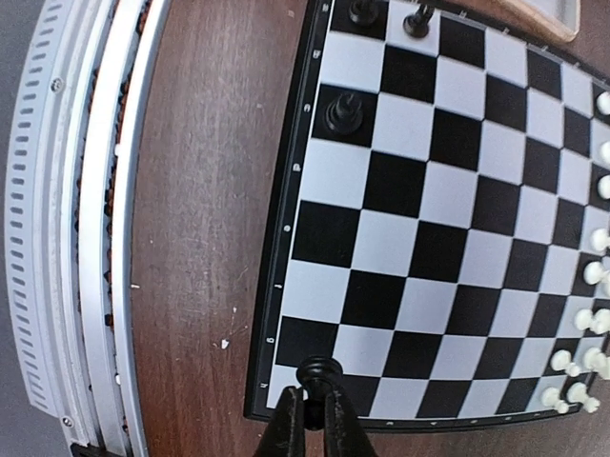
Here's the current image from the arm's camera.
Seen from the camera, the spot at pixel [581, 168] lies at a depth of 16.2 centimeters.
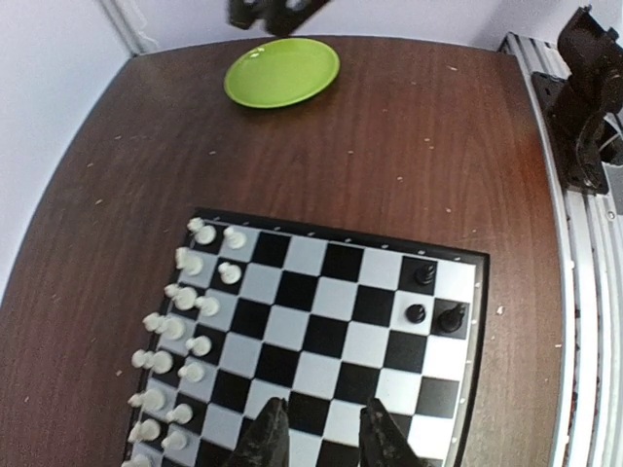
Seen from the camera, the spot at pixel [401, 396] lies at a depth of 22.3 centimeters.
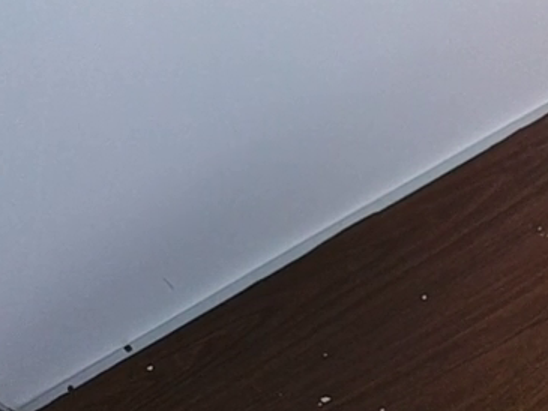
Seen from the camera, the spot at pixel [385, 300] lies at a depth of 48.7 centimeters.
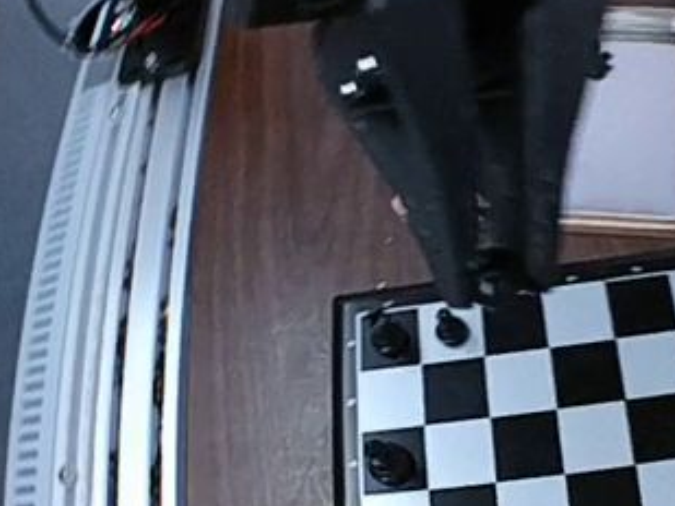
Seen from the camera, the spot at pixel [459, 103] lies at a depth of 15.6 centimeters.
